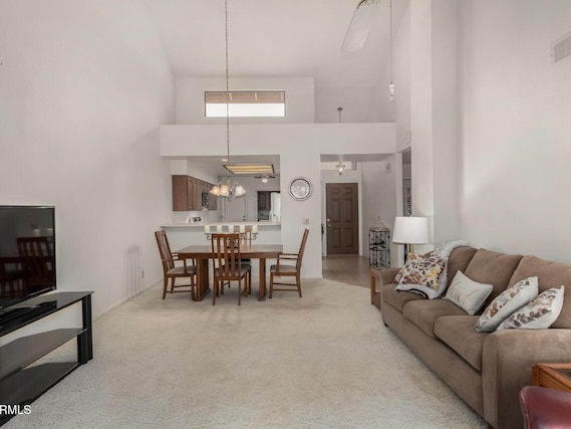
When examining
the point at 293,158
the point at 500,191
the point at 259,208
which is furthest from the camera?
the point at 259,208

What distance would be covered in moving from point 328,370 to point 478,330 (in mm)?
1109

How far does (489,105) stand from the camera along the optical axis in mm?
3621

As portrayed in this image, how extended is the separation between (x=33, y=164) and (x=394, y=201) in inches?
227

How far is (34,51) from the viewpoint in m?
3.08

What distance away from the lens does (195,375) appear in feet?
8.80

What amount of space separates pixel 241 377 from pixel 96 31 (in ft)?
13.5

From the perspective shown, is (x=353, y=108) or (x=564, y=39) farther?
(x=353, y=108)

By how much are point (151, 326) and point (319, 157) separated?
398 cm

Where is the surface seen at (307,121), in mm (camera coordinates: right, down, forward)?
(446, -1892, 7194)

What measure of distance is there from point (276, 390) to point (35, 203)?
8.41 ft

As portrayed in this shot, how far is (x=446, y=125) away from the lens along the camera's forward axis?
425 cm

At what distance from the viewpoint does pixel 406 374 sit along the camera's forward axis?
2.68 m

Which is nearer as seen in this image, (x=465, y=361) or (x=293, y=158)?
(x=465, y=361)

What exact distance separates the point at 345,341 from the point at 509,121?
256 cm

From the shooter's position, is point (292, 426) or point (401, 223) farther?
point (401, 223)

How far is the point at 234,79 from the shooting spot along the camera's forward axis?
714cm

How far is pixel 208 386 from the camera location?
2507 millimetres

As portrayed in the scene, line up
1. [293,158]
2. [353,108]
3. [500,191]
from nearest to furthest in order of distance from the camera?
[500,191]
[293,158]
[353,108]

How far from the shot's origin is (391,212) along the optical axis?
7165mm

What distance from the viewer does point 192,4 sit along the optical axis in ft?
18.5

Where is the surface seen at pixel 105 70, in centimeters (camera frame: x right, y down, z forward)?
(-221, -176, 433)

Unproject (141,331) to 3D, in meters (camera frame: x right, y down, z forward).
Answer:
(-1.50, 1.22, 3.69)
